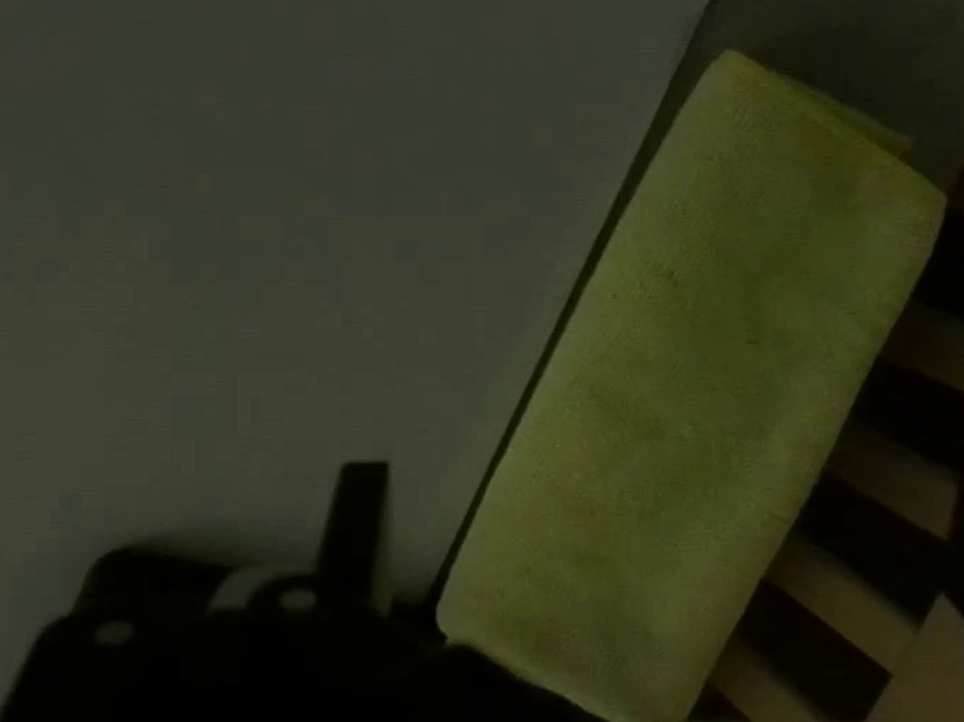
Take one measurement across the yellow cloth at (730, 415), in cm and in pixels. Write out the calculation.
True size: about 9.3 cm
Endpoints: (563, 331), (822, 462)
Size in the image = sqrt((822 - 563)^2 + (462 - 331)^2) = 290 px
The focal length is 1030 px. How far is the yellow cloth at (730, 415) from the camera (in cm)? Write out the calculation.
Distance = focal length * true size / size in the image = 1030 * 9.3 / 290 = 33.0 cm
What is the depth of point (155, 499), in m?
0.307
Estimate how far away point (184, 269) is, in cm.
27.9
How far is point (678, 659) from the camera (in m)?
0.336
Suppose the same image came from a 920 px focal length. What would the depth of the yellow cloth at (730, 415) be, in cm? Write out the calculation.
Distance = focal length * true size / size in the image = 920 * 9.3 / 290 = 29.5 cm
